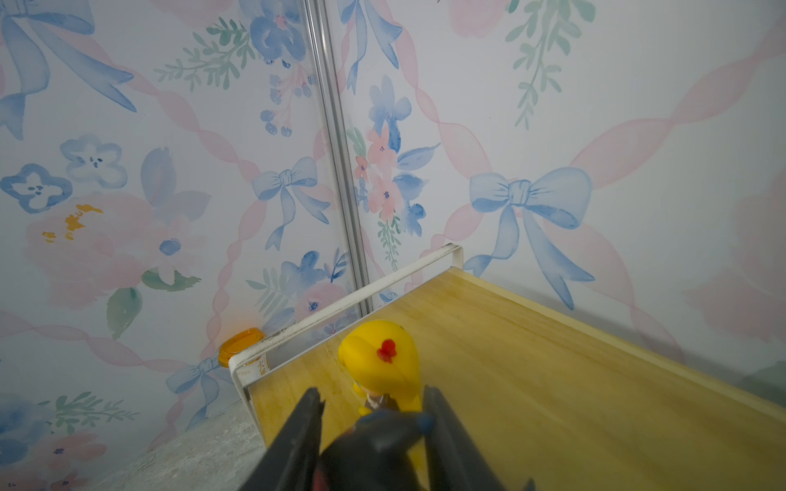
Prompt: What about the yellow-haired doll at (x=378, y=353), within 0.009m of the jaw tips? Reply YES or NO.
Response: NO.

